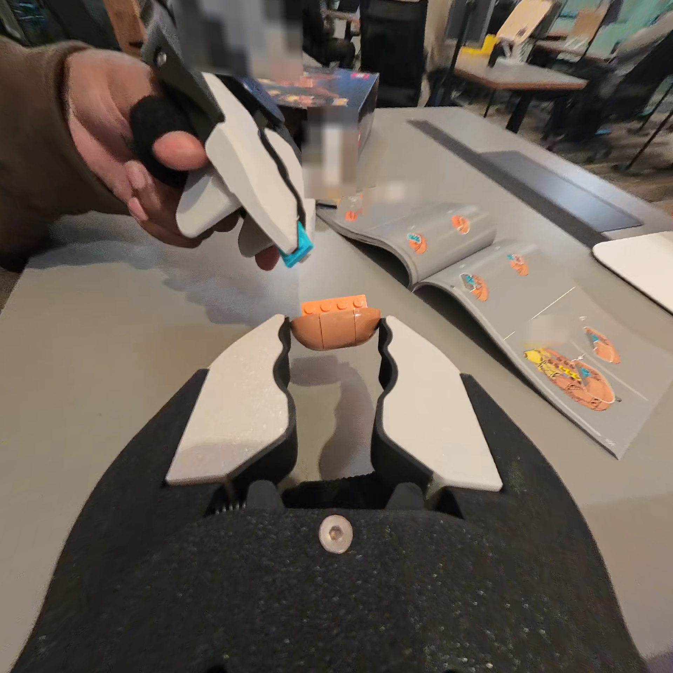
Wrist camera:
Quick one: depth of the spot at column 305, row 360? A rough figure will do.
Around 0.21 m.
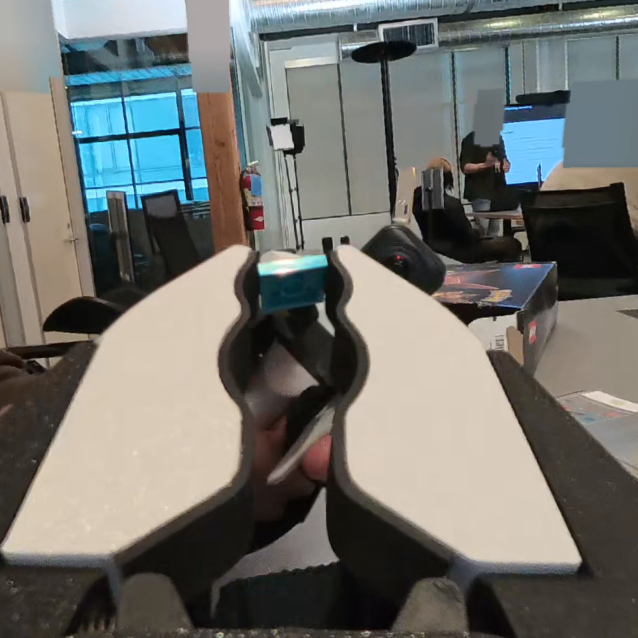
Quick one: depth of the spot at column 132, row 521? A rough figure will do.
Around 0.07 m.
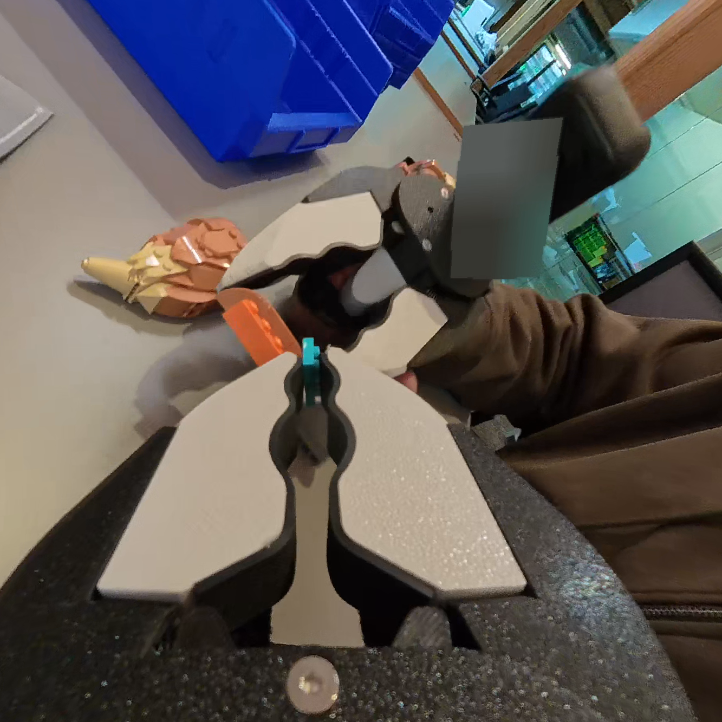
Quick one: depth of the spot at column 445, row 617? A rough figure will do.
Around 0.06 m.
